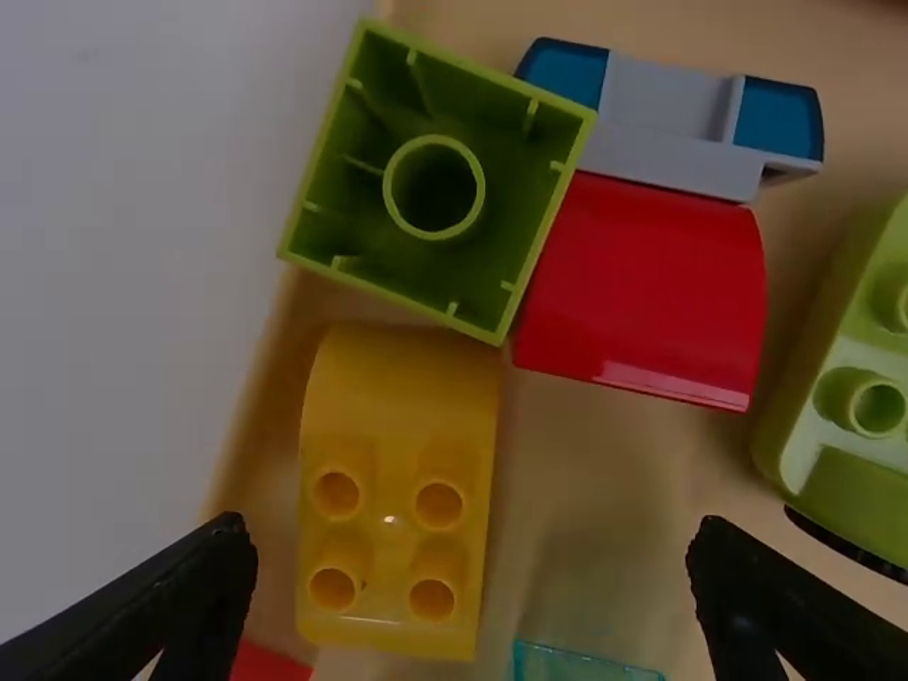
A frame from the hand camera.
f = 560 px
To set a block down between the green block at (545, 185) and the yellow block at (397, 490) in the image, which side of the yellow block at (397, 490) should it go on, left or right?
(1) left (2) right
2

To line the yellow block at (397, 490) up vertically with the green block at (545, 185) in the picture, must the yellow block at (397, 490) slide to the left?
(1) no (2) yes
1

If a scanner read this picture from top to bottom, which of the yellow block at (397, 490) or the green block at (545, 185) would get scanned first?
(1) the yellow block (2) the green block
2

